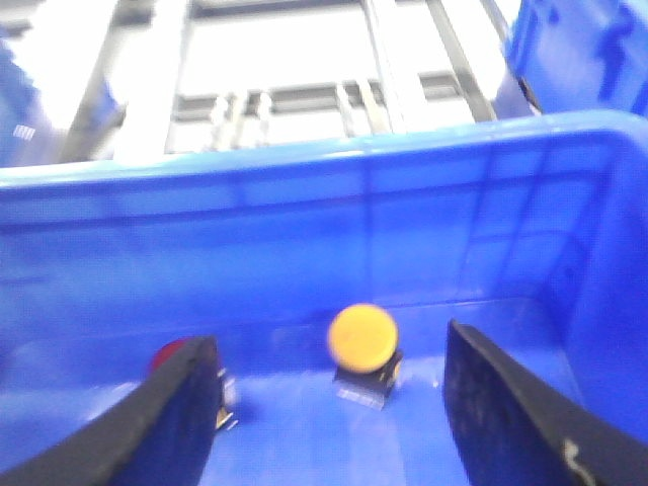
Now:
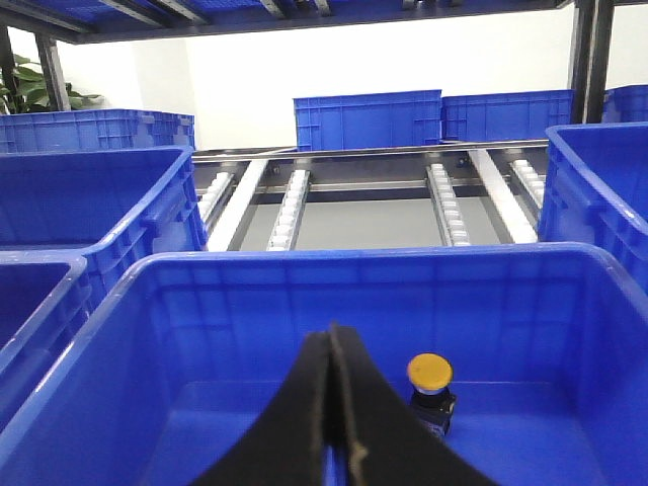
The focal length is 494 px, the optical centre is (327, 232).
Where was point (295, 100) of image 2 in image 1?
out of view
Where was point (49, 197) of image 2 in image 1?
out of view
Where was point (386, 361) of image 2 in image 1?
[303, 297]
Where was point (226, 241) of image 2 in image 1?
[69, 102]
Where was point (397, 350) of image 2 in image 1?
[317, 283]
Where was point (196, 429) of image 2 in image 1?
[34, 423]
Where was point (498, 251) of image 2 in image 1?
[475, 142]
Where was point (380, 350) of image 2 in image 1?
[292, 286]
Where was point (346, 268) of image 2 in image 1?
[215, 188]
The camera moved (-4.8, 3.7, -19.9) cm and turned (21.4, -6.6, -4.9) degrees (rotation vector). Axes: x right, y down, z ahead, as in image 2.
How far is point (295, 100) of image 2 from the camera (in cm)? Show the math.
Same point in image 1: out of view, so can't triangulate
Depth ≈ 138.8 cm
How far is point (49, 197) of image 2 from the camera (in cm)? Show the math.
Same point in image 1: out of view, so can't triangulate
Depth ≈ 81.2 cm
